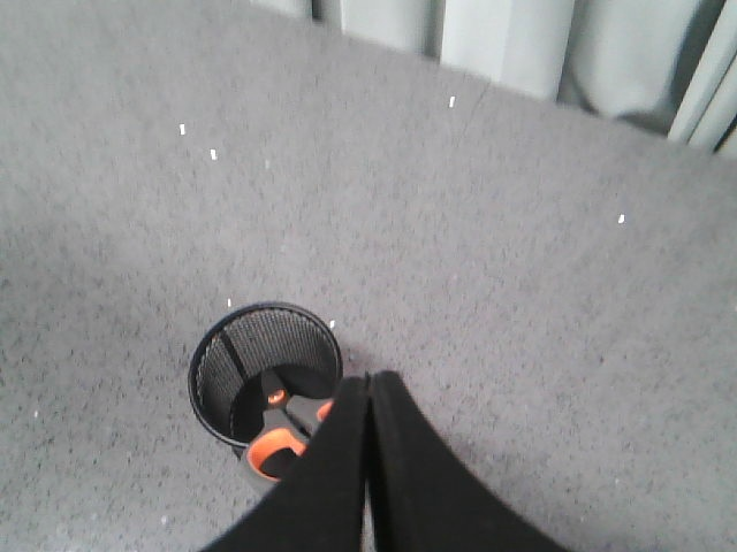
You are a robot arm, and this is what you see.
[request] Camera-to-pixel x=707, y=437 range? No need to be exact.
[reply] approx. 16 inches
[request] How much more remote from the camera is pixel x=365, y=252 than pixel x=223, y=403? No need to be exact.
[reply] approx. 4 inches
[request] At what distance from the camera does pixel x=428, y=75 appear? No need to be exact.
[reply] approx. 23 inches
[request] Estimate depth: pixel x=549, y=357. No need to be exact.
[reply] approx. 17 inches
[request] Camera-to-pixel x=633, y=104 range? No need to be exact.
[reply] approx. 23 inches
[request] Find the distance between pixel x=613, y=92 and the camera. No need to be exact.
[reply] approx. 23 inches
